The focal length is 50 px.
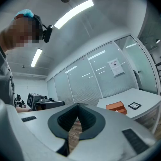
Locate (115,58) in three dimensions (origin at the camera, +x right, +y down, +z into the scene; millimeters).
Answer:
(1077, -657, 1192)

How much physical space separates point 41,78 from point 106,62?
410.9 cm

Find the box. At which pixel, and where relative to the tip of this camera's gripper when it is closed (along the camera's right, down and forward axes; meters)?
(117, 107), offset (0.510, 0.316, 0.389)

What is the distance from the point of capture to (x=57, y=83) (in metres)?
2.37

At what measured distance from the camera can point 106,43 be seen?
129.4cm

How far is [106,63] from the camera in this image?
1.32 m

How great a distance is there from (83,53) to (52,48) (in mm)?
1798

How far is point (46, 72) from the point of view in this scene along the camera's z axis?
10.063ft

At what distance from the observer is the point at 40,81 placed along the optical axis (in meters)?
2.78

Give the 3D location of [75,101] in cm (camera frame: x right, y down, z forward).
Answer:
(-18.9, 85.1, 179.6)

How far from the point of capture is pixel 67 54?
210.4 centimetres

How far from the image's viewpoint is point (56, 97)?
93.71 inches

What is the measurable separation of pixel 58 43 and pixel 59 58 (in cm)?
80.6

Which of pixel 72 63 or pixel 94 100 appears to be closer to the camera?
pixel 94 100

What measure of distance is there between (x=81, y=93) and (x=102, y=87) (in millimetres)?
763

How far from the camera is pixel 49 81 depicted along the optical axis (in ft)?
9.25

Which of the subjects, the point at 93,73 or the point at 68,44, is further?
the point at 68,44

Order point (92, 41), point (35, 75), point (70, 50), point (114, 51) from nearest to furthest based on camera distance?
1. point (114, 51)
2. point (92, 41)
3. point (70, 50)
4. point (35, 75)
